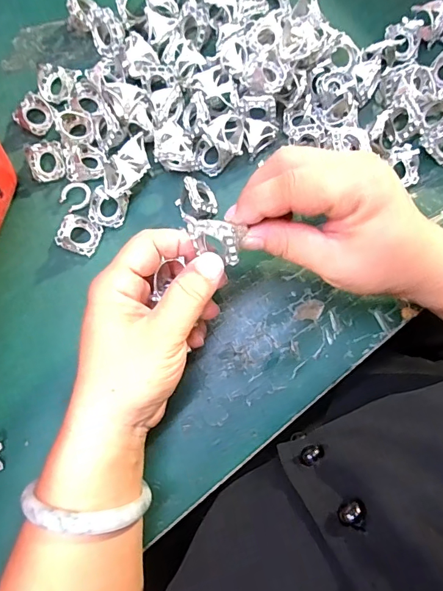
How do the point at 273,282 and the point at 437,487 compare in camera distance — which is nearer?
the point at 437,487

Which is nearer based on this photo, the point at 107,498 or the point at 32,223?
the point at 107,498

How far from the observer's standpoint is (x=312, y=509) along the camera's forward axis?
179 mm

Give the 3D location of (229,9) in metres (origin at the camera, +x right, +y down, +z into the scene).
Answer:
(0.006, -0.215, 0.325)

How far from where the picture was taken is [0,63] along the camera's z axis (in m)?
0.348

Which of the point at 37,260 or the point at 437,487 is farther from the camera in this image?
the point at 37,260

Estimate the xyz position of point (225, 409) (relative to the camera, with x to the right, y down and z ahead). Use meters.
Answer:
(0.003, 0.077, 0.290)

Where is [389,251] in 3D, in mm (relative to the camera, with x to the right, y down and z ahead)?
(85, -22, 218)

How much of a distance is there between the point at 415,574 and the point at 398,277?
0.139 m

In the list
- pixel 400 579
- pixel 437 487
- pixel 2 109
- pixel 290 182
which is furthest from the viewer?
pixel 2 109

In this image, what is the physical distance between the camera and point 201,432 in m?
0.287

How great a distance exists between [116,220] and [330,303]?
163 mm

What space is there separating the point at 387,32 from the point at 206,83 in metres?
0.152

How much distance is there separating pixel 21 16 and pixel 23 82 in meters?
0.063

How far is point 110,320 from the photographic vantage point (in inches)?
8.72

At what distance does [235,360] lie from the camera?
296 millimetres

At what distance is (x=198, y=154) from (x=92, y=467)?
0.734ft

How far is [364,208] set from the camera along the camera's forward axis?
21.0 centimetres

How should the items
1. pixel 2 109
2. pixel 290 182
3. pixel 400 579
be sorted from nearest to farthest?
pixel 400 579
pixel 290 182
pixel 2 109

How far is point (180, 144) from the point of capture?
0.297 metres

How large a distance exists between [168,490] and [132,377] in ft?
0.360

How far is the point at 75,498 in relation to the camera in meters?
0.216

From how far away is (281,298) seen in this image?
0.997 ft
